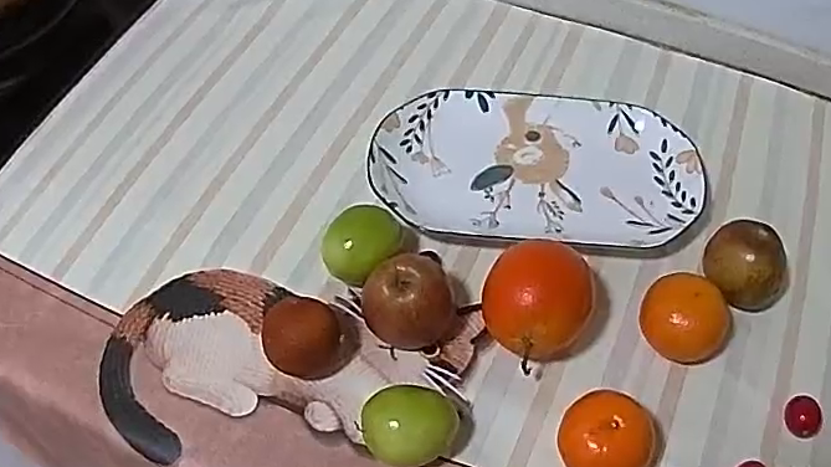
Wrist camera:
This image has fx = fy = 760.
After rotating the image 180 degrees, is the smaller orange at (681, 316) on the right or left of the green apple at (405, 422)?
left
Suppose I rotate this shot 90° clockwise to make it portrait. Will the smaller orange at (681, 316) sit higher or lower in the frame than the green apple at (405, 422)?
lower
